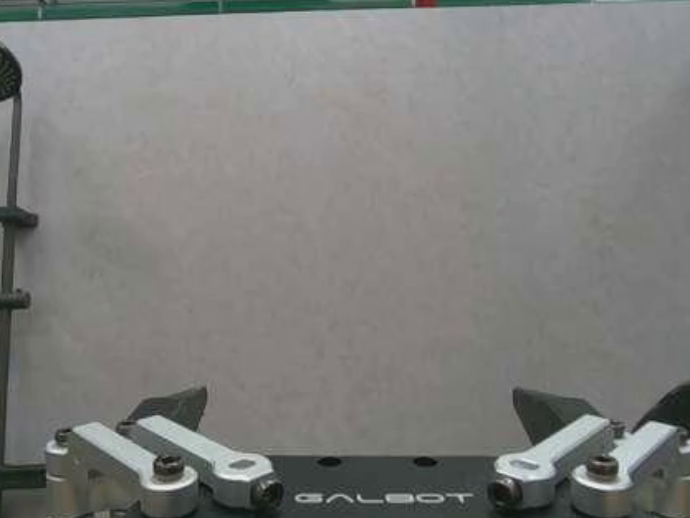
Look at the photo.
the spot at pixel [449, 48] distance to camera: 1.63m
the spot at pixel [253, 227] distance to camera: 1.51m
the spot at pixel [244, 76] distance to camera: 1.58m
the spot at pixel [151, 292] distance to camera: 1.47m
the spot at pixel [545, 197] distance to camera: 1.56m
the spot at pixel [234, 30] distance to camera: 1.61m
range the spot at pixel [234, 30] to the spot at pixel [545, 197]: 0.87m
